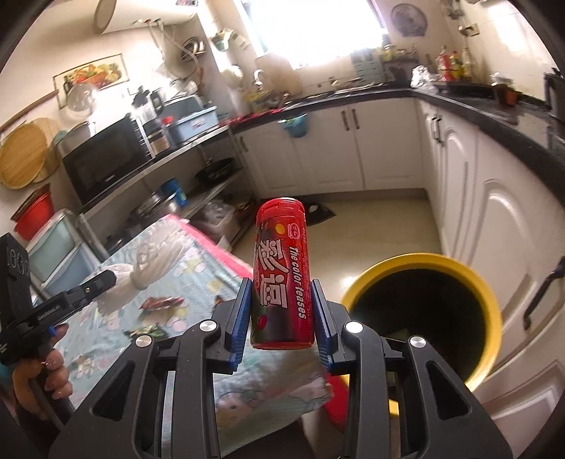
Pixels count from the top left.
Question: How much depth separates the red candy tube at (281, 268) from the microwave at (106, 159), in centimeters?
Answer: 58.0 cm

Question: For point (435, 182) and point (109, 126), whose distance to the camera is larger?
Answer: Point (435, 182)

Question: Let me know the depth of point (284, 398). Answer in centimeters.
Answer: 24.9 cm

